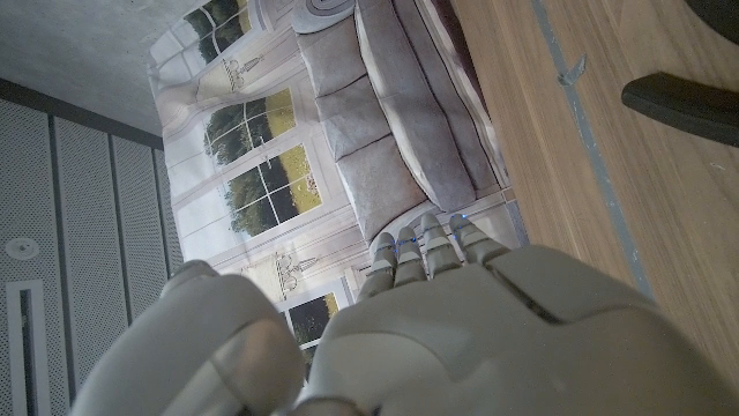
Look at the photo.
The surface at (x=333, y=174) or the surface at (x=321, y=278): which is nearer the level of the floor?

Of the surface at (x=333, y=174) and the surface at (x=321, y=278), the surface at (x=333, y=174) is lower.

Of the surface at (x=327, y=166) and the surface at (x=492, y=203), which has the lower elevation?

Of the surface at (x=327, y=166) and the surface at (x=492, y=203), the surface at (x=492, y=203) is lower.

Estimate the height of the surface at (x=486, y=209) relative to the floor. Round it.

Relative to the floor, the height of the surface at (x=486, y=209) is 6 centimeters.

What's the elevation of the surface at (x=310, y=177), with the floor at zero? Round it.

The surface at (x=310, y=177) is 43 centimeters above the floor.

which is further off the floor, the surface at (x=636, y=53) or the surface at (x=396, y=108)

Of the surface at (x=636, y=53) and the surface at (x=396, y=108), the surface at (x=396, y=108) is higher.

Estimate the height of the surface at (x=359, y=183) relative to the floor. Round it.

Measured up from the floor, the surface at (x=359, y=183) is at 31 centimeters.

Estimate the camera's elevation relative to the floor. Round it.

The camera is 18 centimeters above the floor.

